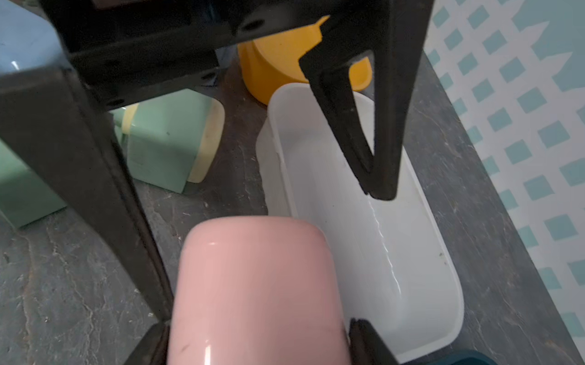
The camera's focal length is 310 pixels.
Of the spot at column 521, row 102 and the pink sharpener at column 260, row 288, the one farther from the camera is the spot at column 521, row 102.
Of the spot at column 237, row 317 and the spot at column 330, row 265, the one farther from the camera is the spot at column 330, row 265.
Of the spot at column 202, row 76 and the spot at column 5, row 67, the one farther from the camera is the spot at column 5, row 67.
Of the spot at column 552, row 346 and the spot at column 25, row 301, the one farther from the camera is the spot at column 552, row 346.
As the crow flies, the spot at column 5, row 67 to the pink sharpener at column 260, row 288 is 21.5 centimeters.
